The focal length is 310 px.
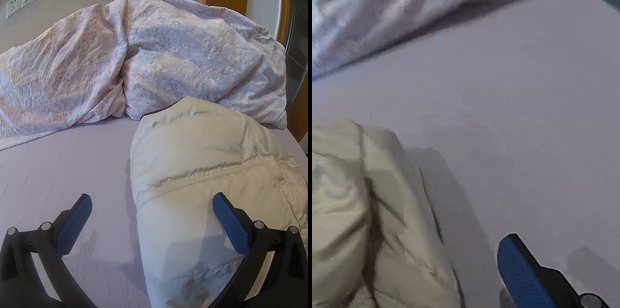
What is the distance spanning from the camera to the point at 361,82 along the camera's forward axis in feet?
0.87

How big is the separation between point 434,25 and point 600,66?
167mm

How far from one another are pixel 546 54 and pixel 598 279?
0.593 ft

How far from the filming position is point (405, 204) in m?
0.14

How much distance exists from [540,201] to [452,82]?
118 millimetres

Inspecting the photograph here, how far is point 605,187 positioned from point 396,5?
221 millimetres

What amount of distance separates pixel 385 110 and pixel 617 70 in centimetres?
19.2

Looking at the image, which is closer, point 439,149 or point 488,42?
point 439,149

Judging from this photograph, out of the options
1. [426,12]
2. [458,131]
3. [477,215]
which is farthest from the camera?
[426,12]

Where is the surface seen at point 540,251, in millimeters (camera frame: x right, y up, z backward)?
(40, -49, -153)

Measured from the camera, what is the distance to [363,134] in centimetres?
16.0

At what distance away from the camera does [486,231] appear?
0.16 m

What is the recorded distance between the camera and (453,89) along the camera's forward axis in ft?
0.77

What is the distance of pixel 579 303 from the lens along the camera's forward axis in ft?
0.25

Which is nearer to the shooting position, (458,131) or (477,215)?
(477,215)

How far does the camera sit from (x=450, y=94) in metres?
0.23

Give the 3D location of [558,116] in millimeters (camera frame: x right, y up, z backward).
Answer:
(64, 25, -204)

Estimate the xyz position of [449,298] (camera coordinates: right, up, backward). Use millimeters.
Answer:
(-4, -61, -123)

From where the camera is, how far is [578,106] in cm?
20.8

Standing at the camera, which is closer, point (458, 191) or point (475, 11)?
point (458, 191)

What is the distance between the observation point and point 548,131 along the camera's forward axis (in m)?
0.20

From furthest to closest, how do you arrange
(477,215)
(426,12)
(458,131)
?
(426,12)
(458,131)
(477,215)
